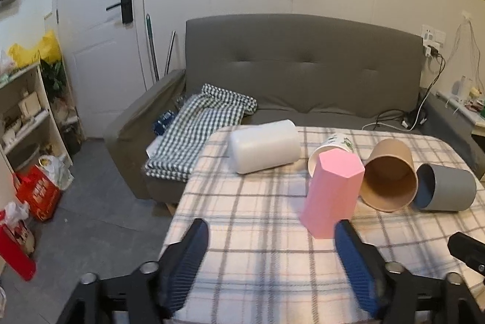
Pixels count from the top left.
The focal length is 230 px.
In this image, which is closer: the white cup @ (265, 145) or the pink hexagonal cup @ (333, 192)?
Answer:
The pink hexagonal cup.
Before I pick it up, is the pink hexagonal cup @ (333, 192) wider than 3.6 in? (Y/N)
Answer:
N.
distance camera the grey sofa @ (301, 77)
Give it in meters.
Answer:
Roughly 0.941 m.
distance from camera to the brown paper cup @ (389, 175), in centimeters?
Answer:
Roughly 33.4 cm.
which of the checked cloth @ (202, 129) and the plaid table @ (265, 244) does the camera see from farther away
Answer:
The checked cloth.
